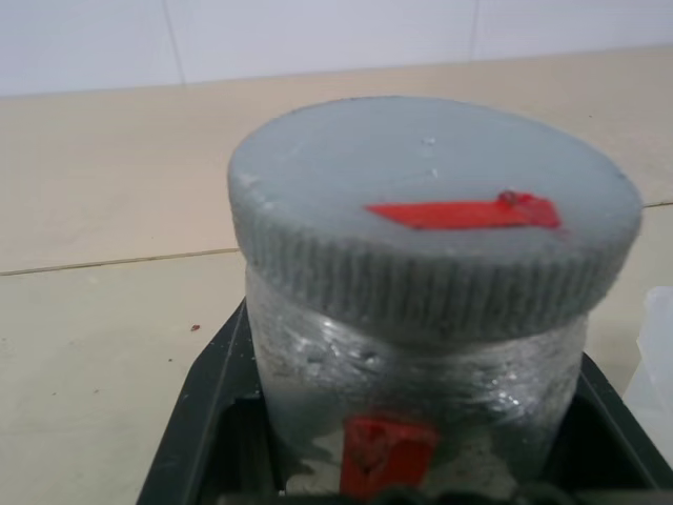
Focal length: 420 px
is the spot at pixel (578, 315) behind the spot at pixel (493, 28) depth-wise
[a] No [b] Yes
a
For this image, determine the depth of the spot at pixel (566, 407).
[a] 12.1 cm [b] 6.3 cm [c] 1.7 cm [d] 3.3 cm
b
How far away from the viewer does the spot at pixel (579, 452) sit?
[a] 10.9 cm [b] 3.8 cm [c] 6.4 cm [d] 18.4 cm
c
distance from camera to the spot at pixel (590, 422)?
[a] 6.2 cm [b] 4.4 cm
a
What distance separates the spot at pixel (493, 28) from the spot at pixel (590, 422)?
[a] 60.7 cm [b] 119.5 cm
a
depth from camera for the spot at pixel (199, 384)
[a] 2.7 cm [b] 6.2 cm [c] 9.4 cm [d] 4.1 cm
b
i need the depth for the spot at pixel (371, 101)
[a] 6.9 cm [b] 3.8 cm
a
Length of the straight line joining the spot at pixel (199, 384) and the spot at pixel (579, 452)?
[a] 6.0 cm [b] 3.2 cm
a
